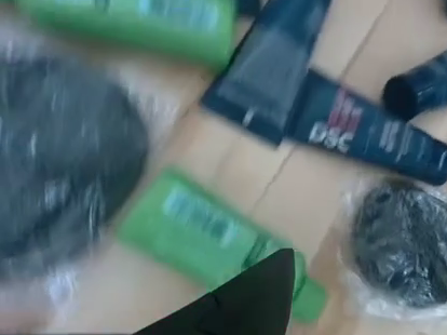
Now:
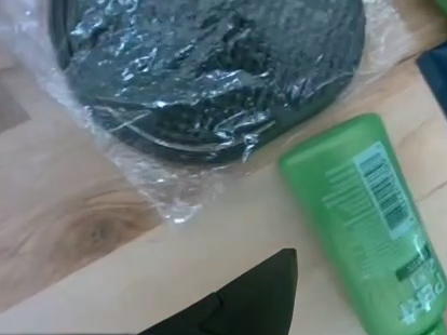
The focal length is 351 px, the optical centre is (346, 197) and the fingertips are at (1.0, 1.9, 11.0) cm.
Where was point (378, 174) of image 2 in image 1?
[188, 208]
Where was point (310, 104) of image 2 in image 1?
[123, 180]
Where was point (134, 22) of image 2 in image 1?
out of view
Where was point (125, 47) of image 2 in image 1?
out of view
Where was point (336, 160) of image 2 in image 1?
[148, 213]
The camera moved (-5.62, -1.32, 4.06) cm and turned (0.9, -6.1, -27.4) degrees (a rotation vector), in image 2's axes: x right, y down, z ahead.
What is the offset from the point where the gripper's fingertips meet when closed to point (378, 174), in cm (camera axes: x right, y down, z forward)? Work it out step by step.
Same point in image 1: (188, 208)
Lens distortion: small
Corrected for the turn = (188, 208) rotated by (-0.9, 6.1, 27.4) degrees = (241, 150)
Shift in x = 241 - 378 = -137 px
Pixels from centre = 241 - 346 = -105 px
Depth = (focal length * move right - pixels from centre * move ahead) / shift = (351 * (-5.62) - (-105) * 4.06) / (-137) = (-1972.62 - (-426.3)) / (-137) = -1546.32 / (-137) = 11.3 cm
Right of the camera = (x - centre x) * depth / focal length = (378 - 346) * 11.3 / 351 = 1.0 cm
Down from the camera = (y - centre y) * depth / focal length = (174 - 197) * 11.3 / 351 = -0.7 cm
Offset = (right, down, depth) - fingertips = (1.0, -0.7, 11.3) - (1.0, 1.9, 11.0) = (0.0, -2.6, 0.3) cm
Is that point where the fingertips would close? no
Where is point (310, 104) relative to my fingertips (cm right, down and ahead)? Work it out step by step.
Same point in image 1: (123, 180)
Lens distortion: small
Corrected for the turn = (123, 180) rotated by (-0.9, 6.1, 27.4) degrees = (201, 100)
Shift in x = 201 - 310 = -109 px
Pixels from centre = 201 - 346 = -145 px
Depth = (focal length * move right - pixels from centre * move ahead) / shift = (351 * (-5.62) - (-145) * 4.06) / (-109) = (-1972.62 - (-588.7)) / (-109) = -1383.92 / (-109) = 12.7 cm
Right of the camera = (x - centre x) * depth / focal length = (310 - 346) * 12.7 / 351 = -1.3 cm
Down from the camera = (y - centre y) * depth / focal length = (104 - 197) * 12.7 / 351 = -3.4 cm
Offset = (right, down, depth) - fingertips = (-1.3, -3.4, 12.7) - (1.0, 1.9, 11.0) = (-2.3, -5.3, 1.7) cm
Is that point where the fingertips would close? no
